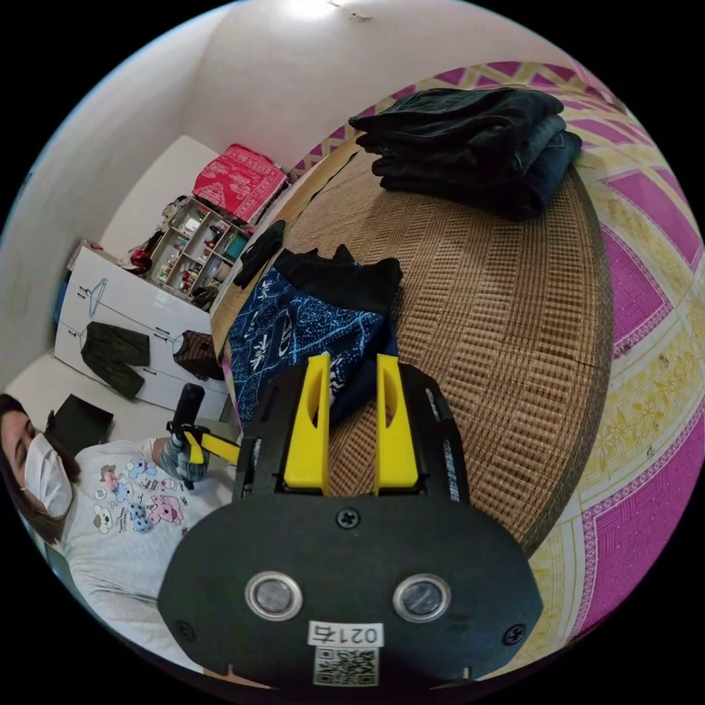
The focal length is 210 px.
<question>what's the real distance the spot at (x=203, y=348) to the spot at (x=345, y=382)
Report lengths in centimetres.</question>
<answer>Approximately 245.7 cm.</answer>
<question>what's the real distance the spot at (x=287, y=438) to the spot at (x=475, y=384)
Report lengths in centimetres.</question>
<answer>Approximately 14.6 cm.</answer>
<question>what's the real distance the spot at (x=383, y=308) to the spot at (x=416, y=210)
Report lengths in centimetres.</question>
<answer>Approximately 19.0 cm.</answer>
<question>Report the depth value at the spot at (x=345, y=382). Report lengths in centimetres.</question>
<answer>Approximately 22.0 cm.</answer>
